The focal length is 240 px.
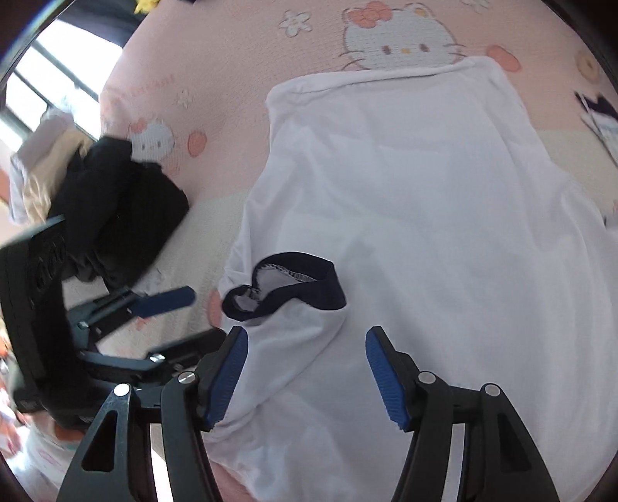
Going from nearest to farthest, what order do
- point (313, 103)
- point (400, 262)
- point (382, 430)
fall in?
point (382, 430)
point (400, 262)
point (313, 103)

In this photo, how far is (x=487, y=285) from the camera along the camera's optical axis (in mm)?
96

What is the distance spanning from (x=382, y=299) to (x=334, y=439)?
0.283 feet

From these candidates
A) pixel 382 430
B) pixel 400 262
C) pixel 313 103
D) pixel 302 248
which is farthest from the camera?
pixel 313 103

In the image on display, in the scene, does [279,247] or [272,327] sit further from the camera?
[279,247]

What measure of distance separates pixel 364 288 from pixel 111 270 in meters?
0.38

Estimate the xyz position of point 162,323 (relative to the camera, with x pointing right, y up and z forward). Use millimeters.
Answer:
(-188, -75, 260)

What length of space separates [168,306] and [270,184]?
6.02 inches

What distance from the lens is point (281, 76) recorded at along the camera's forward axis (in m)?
0.30

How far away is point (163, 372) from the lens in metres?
0.10

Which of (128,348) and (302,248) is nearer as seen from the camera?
(302,248)

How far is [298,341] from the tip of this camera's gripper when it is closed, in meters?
0.01

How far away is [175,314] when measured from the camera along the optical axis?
24.9 cm

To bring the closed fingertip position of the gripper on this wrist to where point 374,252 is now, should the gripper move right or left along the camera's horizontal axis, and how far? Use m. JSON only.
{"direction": "right", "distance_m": 0.041}

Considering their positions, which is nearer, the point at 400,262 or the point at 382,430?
the point at 382,430

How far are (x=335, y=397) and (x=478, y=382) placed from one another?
3.03 inches

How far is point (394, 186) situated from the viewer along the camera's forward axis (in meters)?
0.16

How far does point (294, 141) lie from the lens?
247 millimetres

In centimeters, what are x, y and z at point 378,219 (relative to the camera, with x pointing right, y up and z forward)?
(4.8, 3.1, 15.3)

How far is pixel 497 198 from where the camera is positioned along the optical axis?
10.9 centimetres

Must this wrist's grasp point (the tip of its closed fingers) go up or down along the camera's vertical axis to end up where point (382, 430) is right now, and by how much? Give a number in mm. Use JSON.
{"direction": "down", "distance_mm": 50}

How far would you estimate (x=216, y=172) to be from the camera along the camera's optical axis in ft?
1.22

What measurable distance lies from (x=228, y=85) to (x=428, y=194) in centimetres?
43.4

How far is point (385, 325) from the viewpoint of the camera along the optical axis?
0.397 ft

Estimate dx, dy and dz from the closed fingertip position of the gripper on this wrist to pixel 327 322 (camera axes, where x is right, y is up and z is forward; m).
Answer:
(0.010, 0.004, 0.003)

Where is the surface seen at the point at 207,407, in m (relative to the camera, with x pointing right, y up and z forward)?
(-0.033, -0.047, 0.063)

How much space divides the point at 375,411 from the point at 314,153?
223 millimetres
